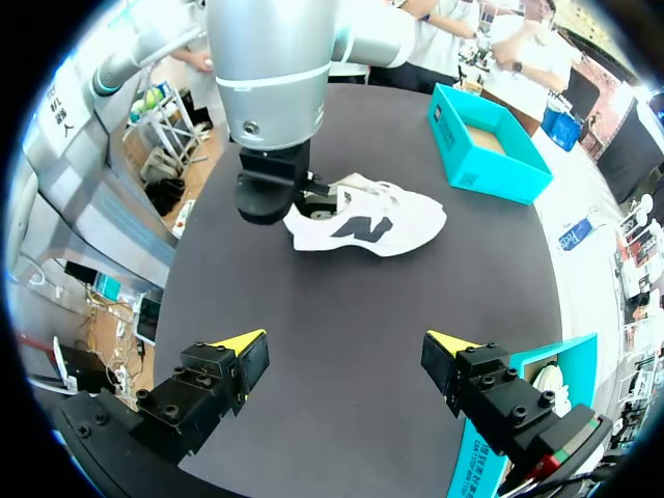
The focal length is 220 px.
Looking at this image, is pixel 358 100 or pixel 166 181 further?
pixel 166 181

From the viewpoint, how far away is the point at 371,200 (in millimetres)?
339

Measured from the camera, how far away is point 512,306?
1.198ft

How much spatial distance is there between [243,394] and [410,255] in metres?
0.379

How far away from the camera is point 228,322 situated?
0.346m

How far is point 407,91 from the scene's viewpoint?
2.371 feet

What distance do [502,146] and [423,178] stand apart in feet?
1.456

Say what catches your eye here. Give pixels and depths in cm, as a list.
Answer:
- shoe (374, 220): 33.8 cm

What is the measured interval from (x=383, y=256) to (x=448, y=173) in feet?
0.983

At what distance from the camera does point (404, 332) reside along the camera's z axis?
0.350m

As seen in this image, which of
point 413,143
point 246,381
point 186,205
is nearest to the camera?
point 246,381

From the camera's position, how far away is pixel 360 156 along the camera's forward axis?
518mm

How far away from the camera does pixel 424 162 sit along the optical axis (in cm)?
52.0

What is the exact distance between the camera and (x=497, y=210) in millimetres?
466

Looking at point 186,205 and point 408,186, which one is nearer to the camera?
point 408,186

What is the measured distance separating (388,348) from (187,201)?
5.960 ft

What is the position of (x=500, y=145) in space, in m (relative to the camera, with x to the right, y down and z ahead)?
(0.573, -0.407, 0.587)

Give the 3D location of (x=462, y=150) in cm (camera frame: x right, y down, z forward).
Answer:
(26.4, -23.8, 40.7)
